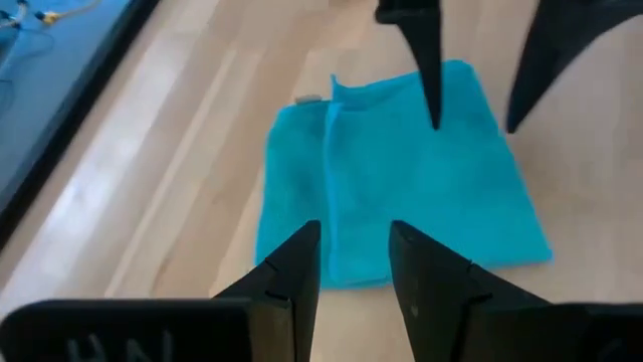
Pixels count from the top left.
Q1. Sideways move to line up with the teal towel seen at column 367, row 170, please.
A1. 0.018 metres to the right

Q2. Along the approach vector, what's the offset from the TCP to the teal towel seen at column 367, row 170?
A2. 0.114 metres

